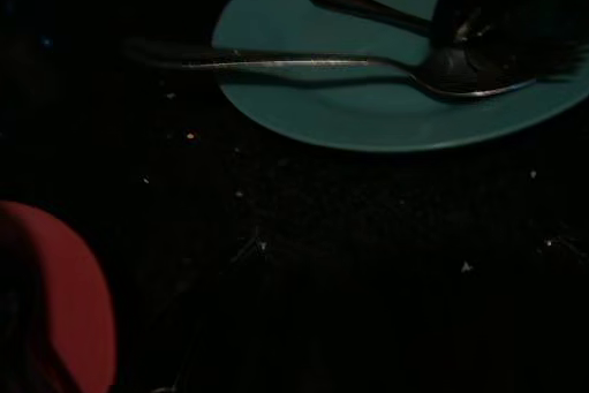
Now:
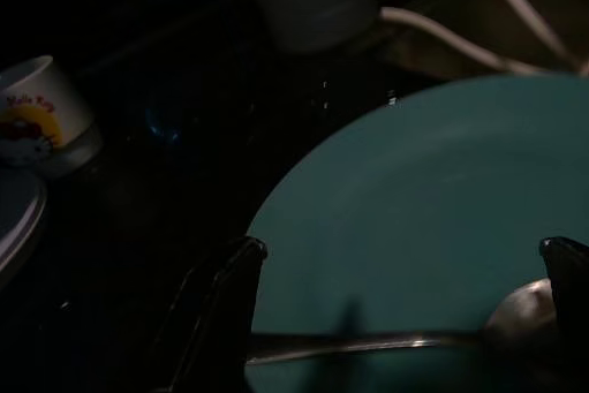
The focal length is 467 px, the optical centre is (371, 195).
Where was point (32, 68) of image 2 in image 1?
out of view
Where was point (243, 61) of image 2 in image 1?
out of view
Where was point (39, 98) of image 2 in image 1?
out of view
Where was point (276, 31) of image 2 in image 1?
out of view
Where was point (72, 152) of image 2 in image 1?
out of view
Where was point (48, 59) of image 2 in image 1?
out of view
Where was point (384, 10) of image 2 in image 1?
out of view
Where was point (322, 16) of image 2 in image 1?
out of view
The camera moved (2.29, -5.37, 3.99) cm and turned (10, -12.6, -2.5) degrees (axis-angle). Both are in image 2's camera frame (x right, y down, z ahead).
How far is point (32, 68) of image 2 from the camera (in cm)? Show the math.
Match in image 1: out of view, so can't triangulate
Depth by eye ≈ 39.8 cm
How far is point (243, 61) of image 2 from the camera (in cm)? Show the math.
Match in image 1: out of view, so can't triangulate
Depth by eye ≈ 48.5 cm
